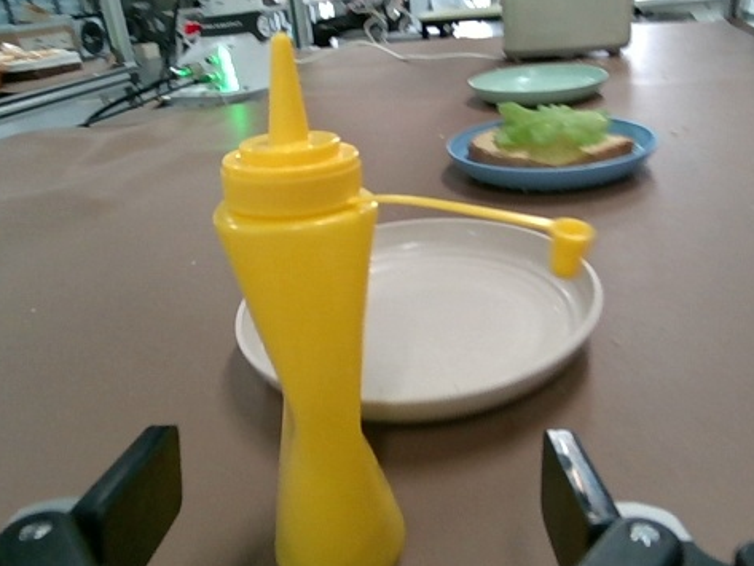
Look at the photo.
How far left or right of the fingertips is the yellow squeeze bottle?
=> left 1.5 cm
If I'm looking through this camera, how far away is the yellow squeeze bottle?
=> 14.1 cm
